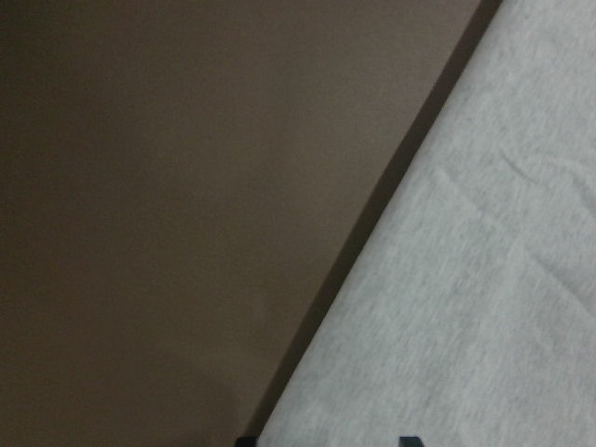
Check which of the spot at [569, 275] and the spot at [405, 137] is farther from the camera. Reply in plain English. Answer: I think the spot at [569, 275].
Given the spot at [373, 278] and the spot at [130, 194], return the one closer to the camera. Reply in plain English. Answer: The closer one is the spot at [130, 194].
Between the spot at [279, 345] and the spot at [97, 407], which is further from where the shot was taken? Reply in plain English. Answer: The spot at [279, 345] sits farther back.
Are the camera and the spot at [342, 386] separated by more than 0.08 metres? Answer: Yes.
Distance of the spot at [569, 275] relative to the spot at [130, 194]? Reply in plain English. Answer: They're about 0.211 metres apart.
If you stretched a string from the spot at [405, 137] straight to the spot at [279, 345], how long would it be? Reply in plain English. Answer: That's roughly 0.097 metres.
